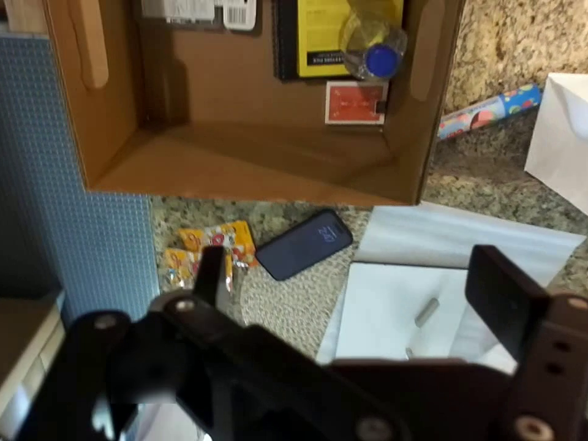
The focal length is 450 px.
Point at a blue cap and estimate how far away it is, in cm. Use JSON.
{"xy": [383, 59], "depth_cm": 45.4}
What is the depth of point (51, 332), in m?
2.04
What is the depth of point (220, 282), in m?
0.14
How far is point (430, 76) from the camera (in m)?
0.46
